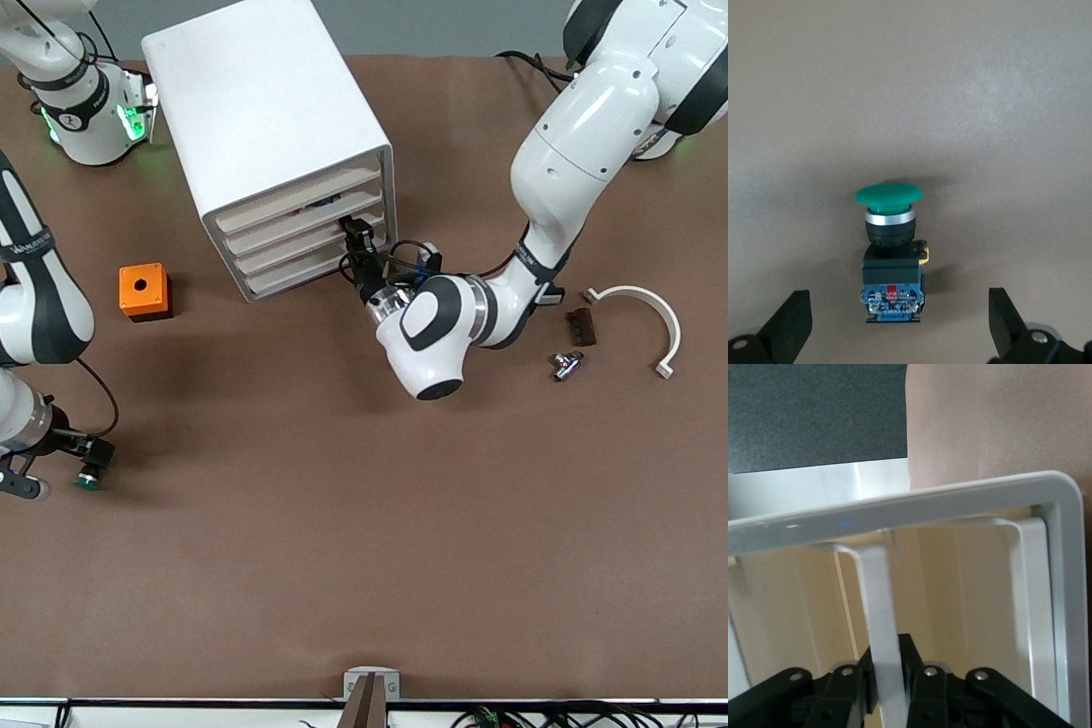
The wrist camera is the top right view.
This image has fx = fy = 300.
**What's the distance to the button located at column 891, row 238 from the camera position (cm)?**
17.7 centimetres

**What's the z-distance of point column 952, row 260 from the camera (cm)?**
20.0 centimetres

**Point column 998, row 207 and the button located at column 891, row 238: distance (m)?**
0.072 metres

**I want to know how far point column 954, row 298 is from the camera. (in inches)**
8.0 inches

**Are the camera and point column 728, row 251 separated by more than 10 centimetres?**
Yes

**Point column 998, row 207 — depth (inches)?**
7.6 inches

